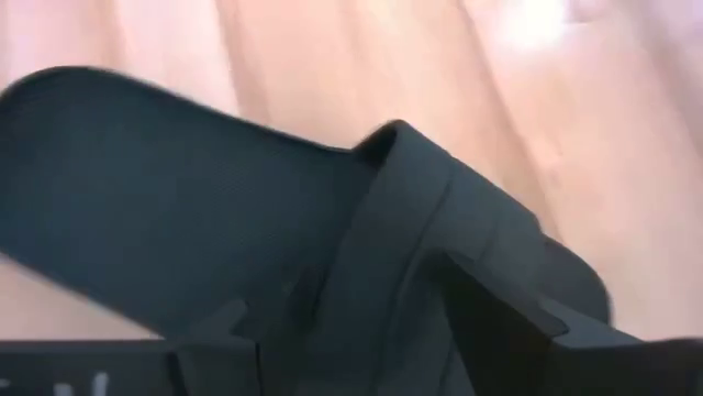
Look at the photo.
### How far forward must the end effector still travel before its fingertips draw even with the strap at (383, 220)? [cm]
0.6 centimeters

